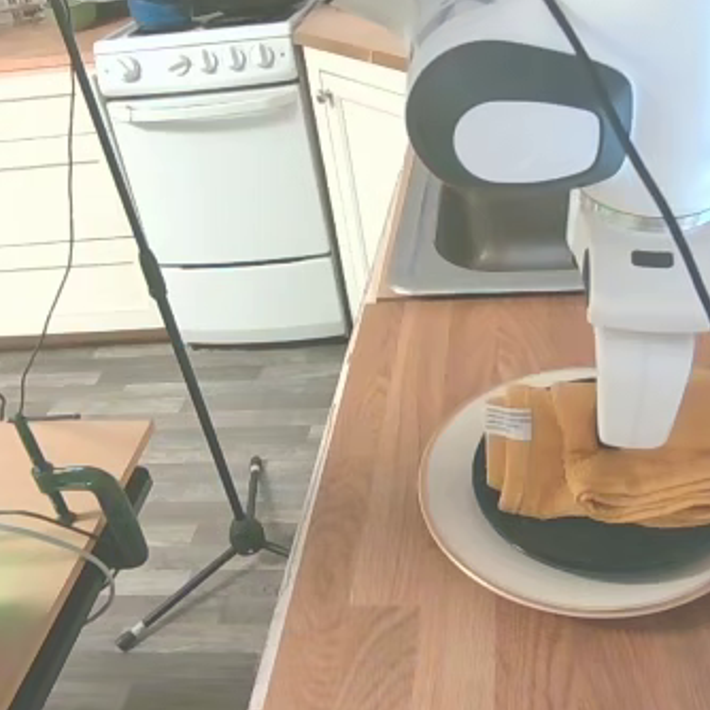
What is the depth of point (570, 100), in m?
0.379
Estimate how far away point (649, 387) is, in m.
0.437
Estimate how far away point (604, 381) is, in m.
0.440
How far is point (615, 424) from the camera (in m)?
0.454
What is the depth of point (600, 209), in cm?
44.7
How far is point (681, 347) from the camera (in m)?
0.429
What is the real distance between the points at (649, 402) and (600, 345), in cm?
4.2
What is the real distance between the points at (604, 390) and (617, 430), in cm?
2.9
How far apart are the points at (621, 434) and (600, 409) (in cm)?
2.1
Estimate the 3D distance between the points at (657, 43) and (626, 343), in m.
0.152
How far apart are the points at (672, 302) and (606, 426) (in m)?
0.083
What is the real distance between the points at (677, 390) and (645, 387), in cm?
1.6
